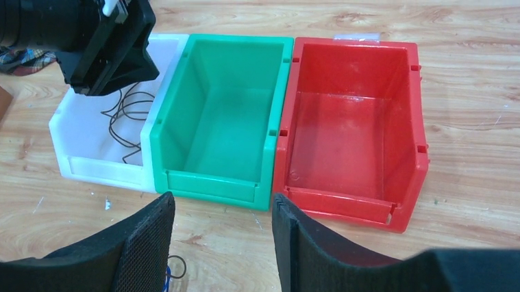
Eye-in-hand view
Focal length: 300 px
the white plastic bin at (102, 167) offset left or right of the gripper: Left 5 inches
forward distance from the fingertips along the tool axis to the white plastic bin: 5 inches
